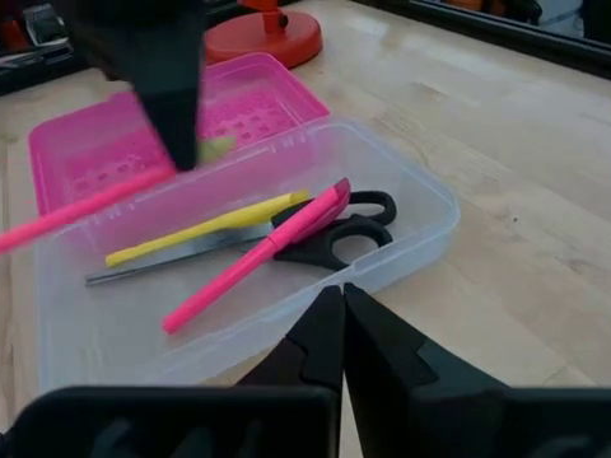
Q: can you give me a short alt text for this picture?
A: robot gripper over plastic bins with pens and scissors
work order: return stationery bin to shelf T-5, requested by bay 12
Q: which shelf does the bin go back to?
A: shelf T-5
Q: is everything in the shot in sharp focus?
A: no, the nearest parts are blurry
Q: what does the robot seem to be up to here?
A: it seems to be moving pens into or out of a plastic container.
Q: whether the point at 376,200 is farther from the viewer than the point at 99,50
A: Yes.
